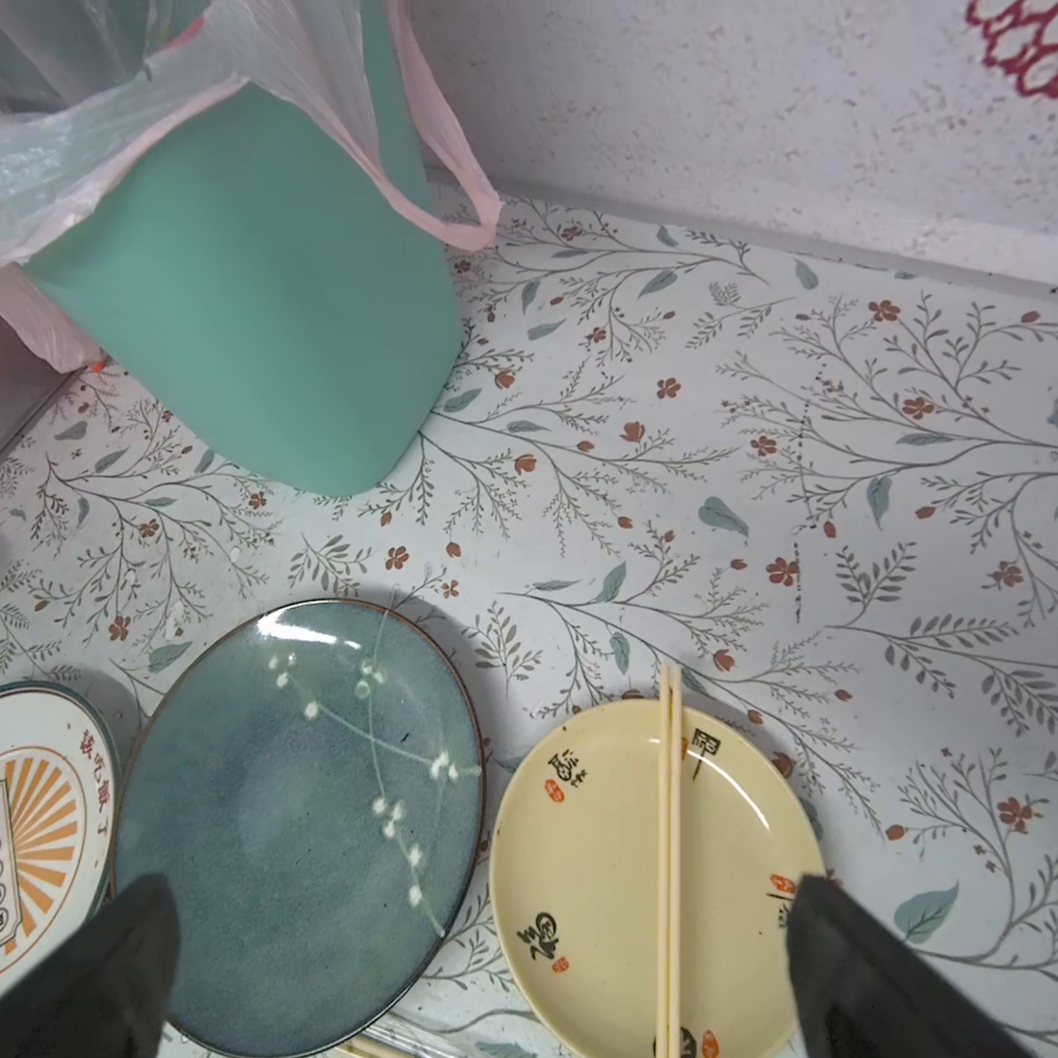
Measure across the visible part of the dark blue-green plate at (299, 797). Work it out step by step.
Real span ≈ 21.3 cm
Edges: (231, 632), (379, 1014)
Span in the image = sqrt((379 - 231)^2 + (1014 - 632)^2) = 410 px
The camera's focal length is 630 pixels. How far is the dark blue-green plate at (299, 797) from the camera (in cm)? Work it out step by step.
Distance = focal length * real span / span in the image = 630 * 21.3 / 410 = 32.7 cm
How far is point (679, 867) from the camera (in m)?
0.30
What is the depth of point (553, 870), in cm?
31.8
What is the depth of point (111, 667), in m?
0.44
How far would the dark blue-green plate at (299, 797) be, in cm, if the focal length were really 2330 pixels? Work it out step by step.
Distance = focal length * real span / span in the image = 2330 * 21.3 / 410 = 121.0 cm
